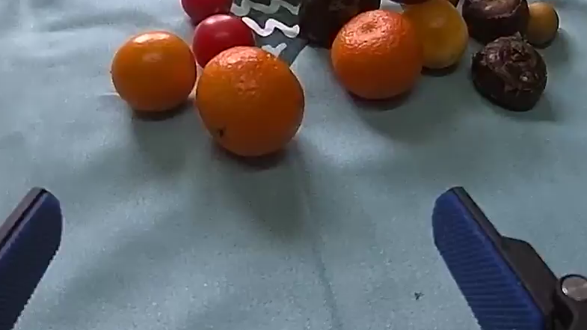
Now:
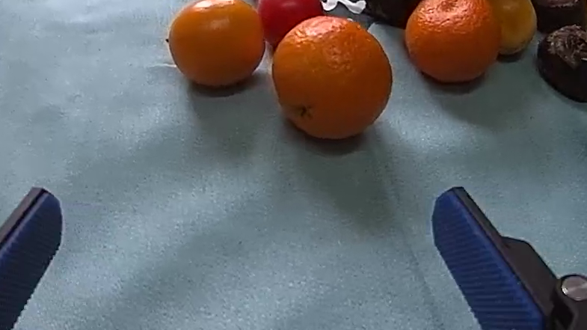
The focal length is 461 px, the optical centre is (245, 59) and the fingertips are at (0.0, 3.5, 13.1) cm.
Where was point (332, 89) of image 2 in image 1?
[241, 114]
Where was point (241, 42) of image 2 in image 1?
[174, 72]
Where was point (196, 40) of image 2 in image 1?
[134, 71]
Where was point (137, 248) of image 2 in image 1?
[78, 252]
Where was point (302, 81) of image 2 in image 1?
[215, 107]
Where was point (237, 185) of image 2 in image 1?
[166, 199]
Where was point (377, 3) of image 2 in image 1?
[308, 27]
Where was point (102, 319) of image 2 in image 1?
[47, 311]
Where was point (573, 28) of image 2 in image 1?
[509, 38]
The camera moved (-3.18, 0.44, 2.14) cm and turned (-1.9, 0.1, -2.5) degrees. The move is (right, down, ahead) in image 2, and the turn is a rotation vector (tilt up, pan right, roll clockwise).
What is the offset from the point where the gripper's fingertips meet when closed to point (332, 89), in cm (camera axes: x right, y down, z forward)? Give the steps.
Same point in image 1: (241, 114)
Lens distortion: small
Without the rotation = (241, 114) rotated by (1.9, -0.1, 2.5) degrees = (238, 98)
Parallax in x = 238 − 332 = -94 px
Pixels from centre = 238 − 245 = -7 px
Depth = (focal length × move right − pixels from centre × move ahead) / parallax = (461 × (-3.18) − (-7) × 2.14) / (-94) = (-1465.98 − (-14.98)) / (-94) = -1451 / (-94) = 15.4 cm
Right of the camera = (x − centre x) × depth / focal length = (332 − 245) × 15.4 / 461 = 2.9 cm
Down from the camera = (y − centre y) × depth / focal length = (89 − 59) × 15.4 / 461 = 1.0 cm
From the fingertips = (right, down, depth) − fingertips = (2.9, 1.0, 15.4) − (0.0, 3.5, 13.1) = (2.9, -2.5, 2.3) cm
Is that point where the fingertips would close? no
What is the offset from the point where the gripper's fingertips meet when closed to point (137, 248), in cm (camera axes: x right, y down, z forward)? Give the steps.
Same point in image 1: (78, 252)
Lens distortion: too large to triangulate
Depth by eye ≈ 13.7 cm
Right of the camera ≈ -3.5 cm
Down from the camera ≈ 6.1 cm
From the fingertips = (right, down, depth) − fingertips = (-3.5, 6.1, 13.7) − (0.0, 3.5, 13.1) = (-3.5, 2.6, 0.6) cm
Is that point where the fingertips would close? no
